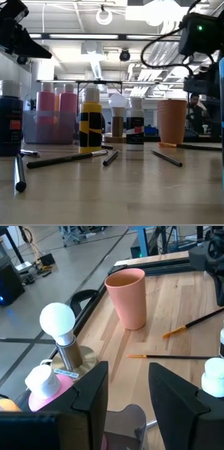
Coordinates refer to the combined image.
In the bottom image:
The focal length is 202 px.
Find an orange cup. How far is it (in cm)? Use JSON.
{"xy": [127, 297], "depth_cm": 41.1}
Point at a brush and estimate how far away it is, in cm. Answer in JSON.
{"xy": [196, 321], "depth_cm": 43.9}
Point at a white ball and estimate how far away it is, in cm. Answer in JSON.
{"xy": [58, 320], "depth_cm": 32.9}
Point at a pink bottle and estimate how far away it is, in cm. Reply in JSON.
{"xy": [43, 386], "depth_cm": 19.2}
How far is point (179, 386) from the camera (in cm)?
7.6
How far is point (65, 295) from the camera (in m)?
2.921
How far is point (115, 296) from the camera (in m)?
0.417
